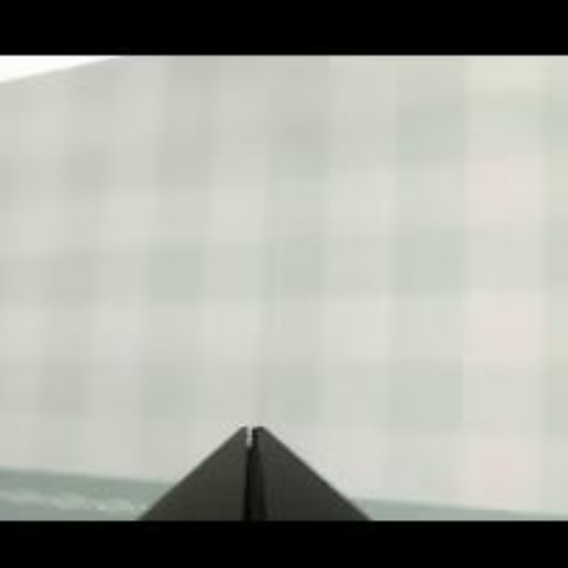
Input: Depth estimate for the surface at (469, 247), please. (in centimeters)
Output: 37.7
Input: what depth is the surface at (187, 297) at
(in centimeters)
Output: 42.9
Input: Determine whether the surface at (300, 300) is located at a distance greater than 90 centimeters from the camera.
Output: nope
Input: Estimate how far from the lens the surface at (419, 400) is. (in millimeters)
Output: 369
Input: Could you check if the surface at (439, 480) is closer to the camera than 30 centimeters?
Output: nope
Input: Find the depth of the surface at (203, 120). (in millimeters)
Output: 451
